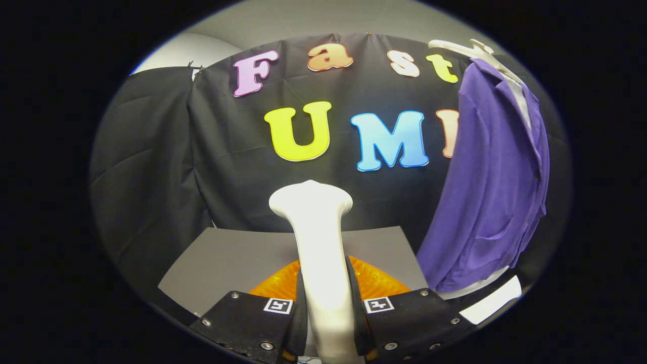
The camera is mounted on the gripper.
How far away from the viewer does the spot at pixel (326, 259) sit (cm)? 11.3 cm.
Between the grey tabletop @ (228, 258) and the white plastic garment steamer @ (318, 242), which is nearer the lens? The white plastic garment steamer.
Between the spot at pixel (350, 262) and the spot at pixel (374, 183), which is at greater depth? The spot at pixel (374, 183).
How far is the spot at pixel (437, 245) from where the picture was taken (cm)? 27.0 cm.
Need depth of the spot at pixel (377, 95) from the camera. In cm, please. 62.7 cm.
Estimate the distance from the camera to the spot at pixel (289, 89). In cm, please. 64.4 cm.
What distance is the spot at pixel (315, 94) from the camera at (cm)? 65.7 cm.
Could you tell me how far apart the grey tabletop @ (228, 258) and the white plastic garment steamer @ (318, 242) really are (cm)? 26.1 cm.
